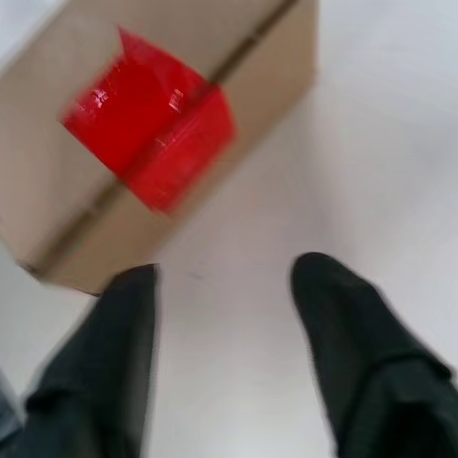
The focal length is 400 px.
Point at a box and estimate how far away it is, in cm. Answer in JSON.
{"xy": [70, 222], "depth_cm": 14.0}
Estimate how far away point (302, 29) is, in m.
0.151
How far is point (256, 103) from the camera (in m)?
0.163
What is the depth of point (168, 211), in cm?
16.8
